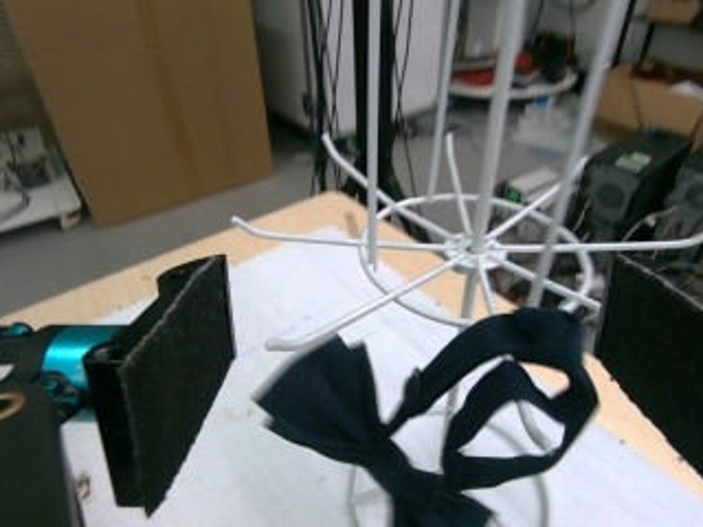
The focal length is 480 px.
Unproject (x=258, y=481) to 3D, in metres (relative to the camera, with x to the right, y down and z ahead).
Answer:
(-0.066, 0.156, 0.342)

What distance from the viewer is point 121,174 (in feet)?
6.038

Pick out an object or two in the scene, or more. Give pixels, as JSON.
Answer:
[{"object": "dark navy bow tie", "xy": [383, 433]}, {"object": "white wire rack", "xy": [471, 258]}]

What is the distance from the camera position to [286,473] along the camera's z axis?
1.136ft

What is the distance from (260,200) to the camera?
204.7 centimetres

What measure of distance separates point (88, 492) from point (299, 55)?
2.016 metres

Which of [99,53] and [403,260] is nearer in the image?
[403,260]

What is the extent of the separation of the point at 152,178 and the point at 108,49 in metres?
0.491

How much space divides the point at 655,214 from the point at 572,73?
1654mm

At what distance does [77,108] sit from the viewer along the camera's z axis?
1.646m

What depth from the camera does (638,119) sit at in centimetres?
214.6

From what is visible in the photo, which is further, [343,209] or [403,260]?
[343,209]

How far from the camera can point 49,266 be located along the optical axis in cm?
171.5

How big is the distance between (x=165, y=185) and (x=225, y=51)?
57.7 cm

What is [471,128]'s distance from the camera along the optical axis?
2548mm

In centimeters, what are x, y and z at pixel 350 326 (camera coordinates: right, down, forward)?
(-0.1, 6.0, 46.2)

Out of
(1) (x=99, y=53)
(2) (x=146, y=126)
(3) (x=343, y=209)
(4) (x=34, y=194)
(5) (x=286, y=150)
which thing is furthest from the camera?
(5) (x=286, y=150)

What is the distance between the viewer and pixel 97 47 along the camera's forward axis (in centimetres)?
157.9
